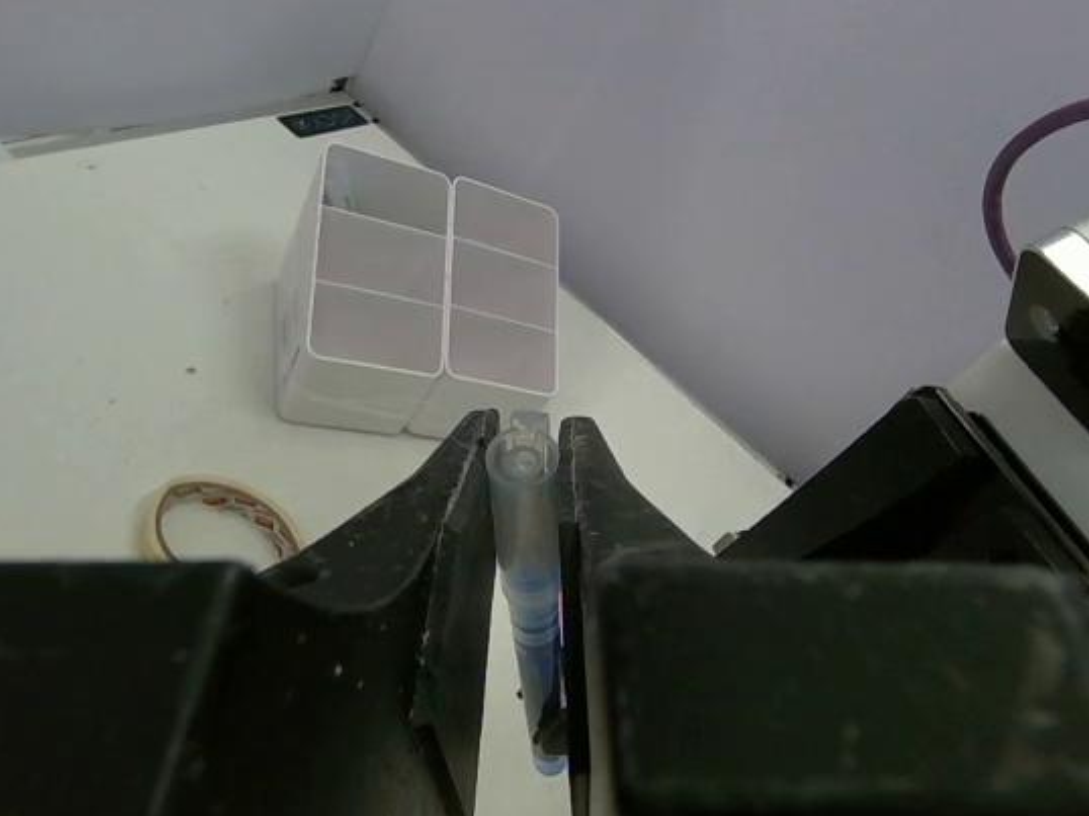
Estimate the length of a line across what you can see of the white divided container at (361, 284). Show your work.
Actual size ≈ 19.5 cm
Edge pixels: (356, 427), (366, 154)
Size in the image = √((366 − 356)² + (427 − 154)²) = 273 px
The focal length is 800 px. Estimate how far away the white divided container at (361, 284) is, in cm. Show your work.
Distance from the camera = focal length × actual size / size in the image = 800 × 19.5 / 273 = 57.1 cm
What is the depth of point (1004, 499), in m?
0.183
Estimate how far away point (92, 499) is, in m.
0.440
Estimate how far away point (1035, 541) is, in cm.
16.8
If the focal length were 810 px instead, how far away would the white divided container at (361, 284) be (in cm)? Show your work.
Distance from the camera = focal length × actual size / size in the image = 810 × 19.5 / 273 = 57.9 cm
